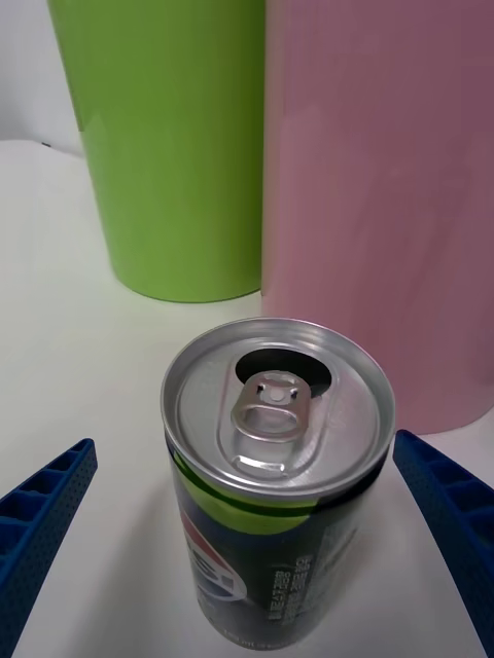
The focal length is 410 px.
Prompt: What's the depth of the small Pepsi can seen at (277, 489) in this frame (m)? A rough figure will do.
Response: 0.07m

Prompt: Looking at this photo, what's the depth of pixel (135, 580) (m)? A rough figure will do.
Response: 0.15m

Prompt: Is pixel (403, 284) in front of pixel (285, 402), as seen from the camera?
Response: No

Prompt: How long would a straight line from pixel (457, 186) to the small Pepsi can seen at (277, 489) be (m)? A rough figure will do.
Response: 0.11m

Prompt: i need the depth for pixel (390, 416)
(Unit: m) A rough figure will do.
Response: 0.09m

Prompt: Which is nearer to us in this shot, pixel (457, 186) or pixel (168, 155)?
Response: Pixel (457, 186)

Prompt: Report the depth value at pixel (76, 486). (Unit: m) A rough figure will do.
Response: 0.12m

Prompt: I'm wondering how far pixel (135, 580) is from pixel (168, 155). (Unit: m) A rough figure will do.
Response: 0.21m

